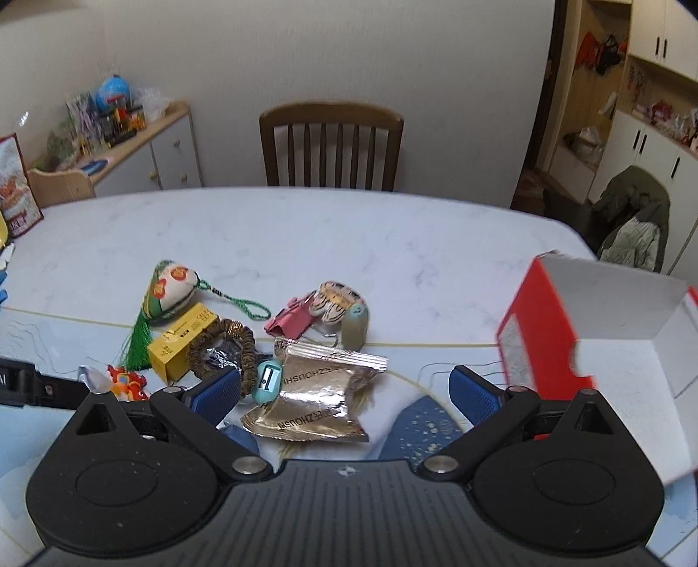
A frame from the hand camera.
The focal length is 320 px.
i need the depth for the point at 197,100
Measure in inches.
About 36.8 in

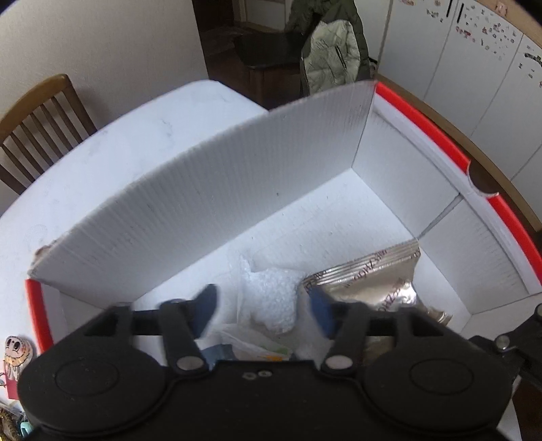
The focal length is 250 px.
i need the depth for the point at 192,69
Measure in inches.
About 37.1 in

